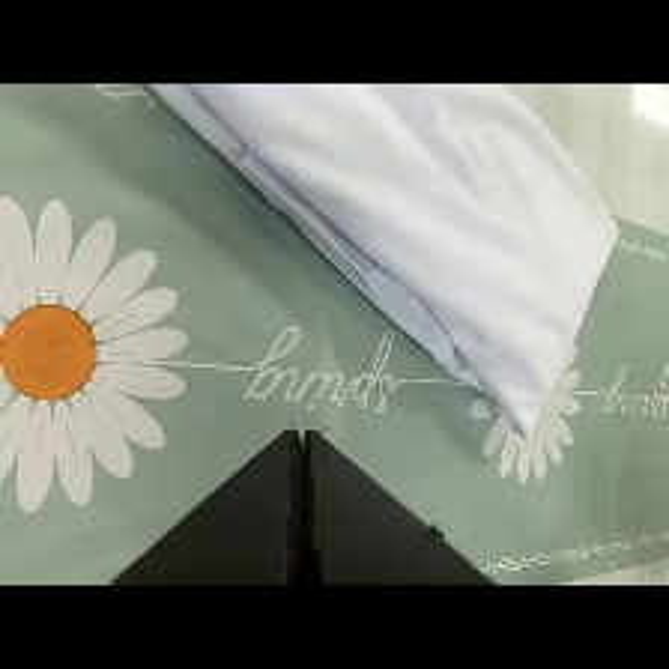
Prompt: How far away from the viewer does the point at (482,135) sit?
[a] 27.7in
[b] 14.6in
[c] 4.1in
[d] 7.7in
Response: [b] 14.6in

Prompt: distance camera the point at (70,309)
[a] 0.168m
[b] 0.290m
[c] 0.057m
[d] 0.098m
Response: [b] 0.290m

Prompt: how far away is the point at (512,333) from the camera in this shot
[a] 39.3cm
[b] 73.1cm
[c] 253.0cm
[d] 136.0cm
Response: [a] 39.3cm

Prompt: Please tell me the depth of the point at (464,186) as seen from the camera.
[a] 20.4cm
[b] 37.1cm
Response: [b] 37.1cm

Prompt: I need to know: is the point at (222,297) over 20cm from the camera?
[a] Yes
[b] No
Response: [a] Yes

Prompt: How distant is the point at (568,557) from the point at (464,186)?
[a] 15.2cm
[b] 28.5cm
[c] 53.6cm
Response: [b] 28.5cm

